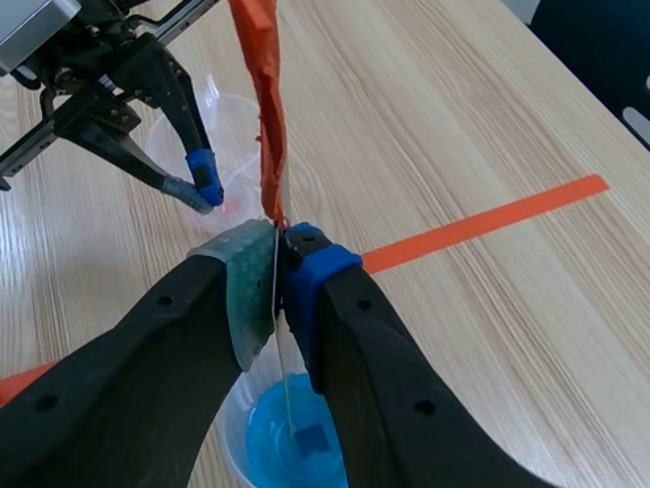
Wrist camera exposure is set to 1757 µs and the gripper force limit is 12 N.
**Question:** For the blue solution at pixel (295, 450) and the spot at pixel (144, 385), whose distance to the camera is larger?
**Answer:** the blue solution at pixel (295, 450)

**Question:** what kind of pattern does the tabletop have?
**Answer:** It has a light wood-grain pattern with streaky lines.

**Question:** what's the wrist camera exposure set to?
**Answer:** 1757 µs

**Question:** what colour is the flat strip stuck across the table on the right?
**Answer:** The strip is orange.

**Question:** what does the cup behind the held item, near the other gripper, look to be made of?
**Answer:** Clear plastic or glass

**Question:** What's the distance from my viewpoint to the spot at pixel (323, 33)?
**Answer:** 59.3 centimetres

